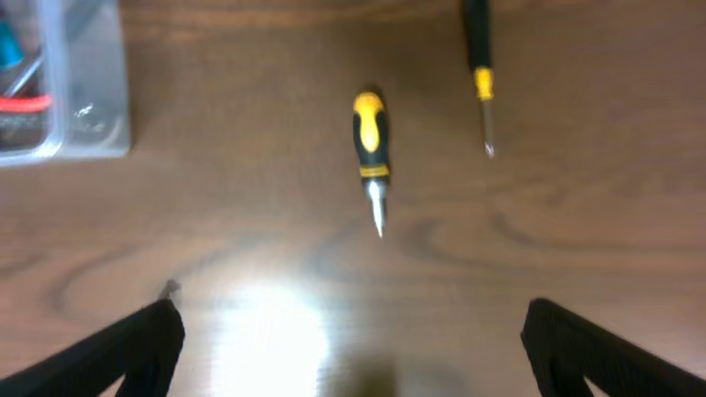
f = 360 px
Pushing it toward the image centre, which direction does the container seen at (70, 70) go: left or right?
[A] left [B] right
[B] right
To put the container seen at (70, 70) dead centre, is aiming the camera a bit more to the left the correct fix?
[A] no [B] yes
[B] yes
